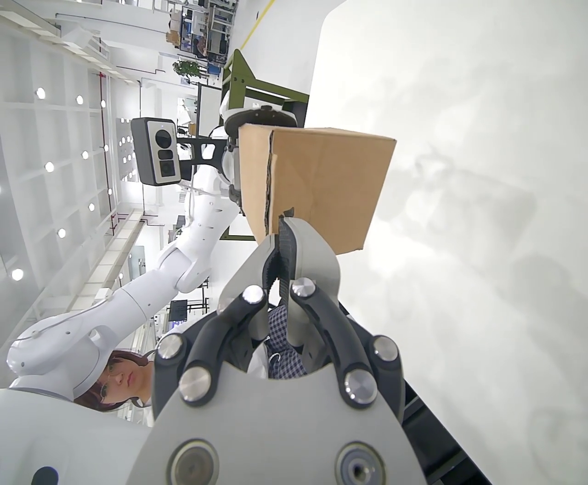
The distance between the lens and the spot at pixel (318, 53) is 0.5 m.
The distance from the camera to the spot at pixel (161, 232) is 5.5 m.
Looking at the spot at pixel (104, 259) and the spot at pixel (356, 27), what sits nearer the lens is the spot at pixel (356, 27).
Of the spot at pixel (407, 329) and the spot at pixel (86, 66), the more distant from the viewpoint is the spot at pixel (86, 66).
